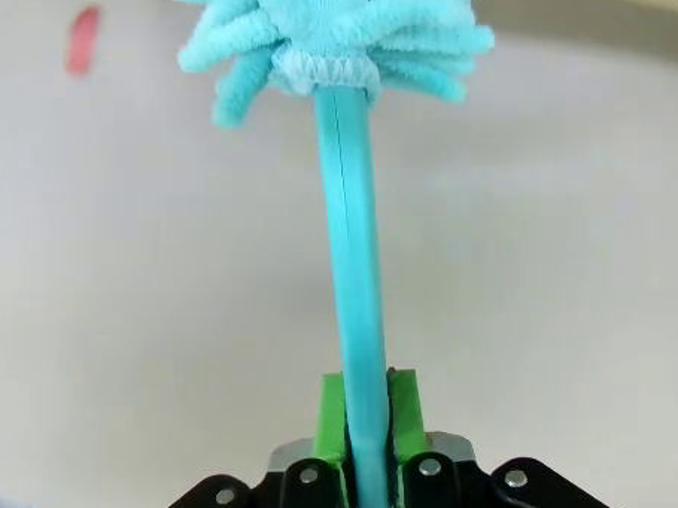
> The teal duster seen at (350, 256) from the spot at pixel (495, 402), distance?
In the real scene, the teal duster seen at (350, 256) and the spot at pixel (495, 402) are separated by 0.267 m, point to point.
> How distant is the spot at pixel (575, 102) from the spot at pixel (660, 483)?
The direct distance between the spot at pixel (660, 483) and the spot at pixel (575, 102) works out to 0.295 m.
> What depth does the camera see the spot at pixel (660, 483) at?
As far as I can tell, the spot at pixel (660, 483) is 0.343 m from the camera.
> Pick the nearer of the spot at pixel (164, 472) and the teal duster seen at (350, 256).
Of the spot at pixel (164, 472) and the teal duster seen at (350, 256), nearest the camera position is the teal duster seen at (350, 256).
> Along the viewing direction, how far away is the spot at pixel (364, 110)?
As far as I can tell, the spot at pixel (364, 110) is 0.116 m from the camera.
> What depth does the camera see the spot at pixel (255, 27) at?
The camera is separated from the spot at pixel (255, 27) by 0.112 m.
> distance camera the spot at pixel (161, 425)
The spot at pixel (161, 425) has a depth from the camera of 0.374 m.
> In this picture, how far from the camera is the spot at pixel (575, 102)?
Seen from the camera, the spot at pixel (575, 102) lies at a depth of 0.302 m.
